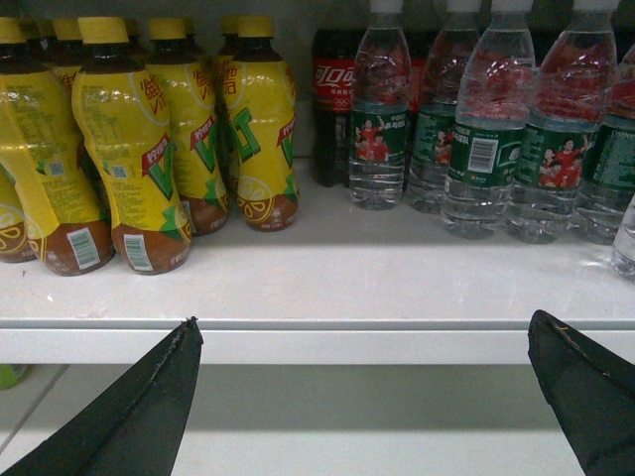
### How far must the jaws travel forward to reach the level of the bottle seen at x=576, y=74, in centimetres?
28.6 centimetres

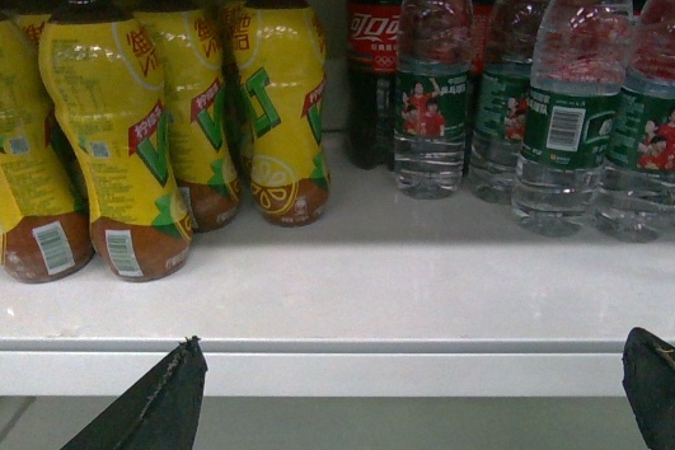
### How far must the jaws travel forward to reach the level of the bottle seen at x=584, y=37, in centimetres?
29.7 centimetres

